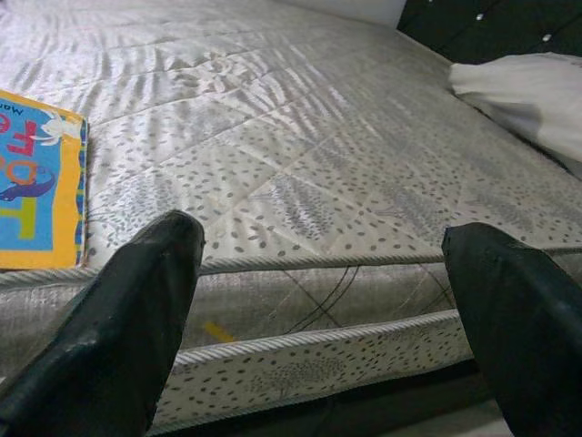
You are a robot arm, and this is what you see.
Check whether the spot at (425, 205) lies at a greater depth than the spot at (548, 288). yes
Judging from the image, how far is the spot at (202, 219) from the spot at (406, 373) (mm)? About 338 millimetres, straight-line.
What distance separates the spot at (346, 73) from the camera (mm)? The depth is 859 millimetres.
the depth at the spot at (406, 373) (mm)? Depth: 482 millimetres.
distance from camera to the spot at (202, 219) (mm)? 337 millimetres from the camera.
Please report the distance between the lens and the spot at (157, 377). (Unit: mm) Close to 73 millimetres.
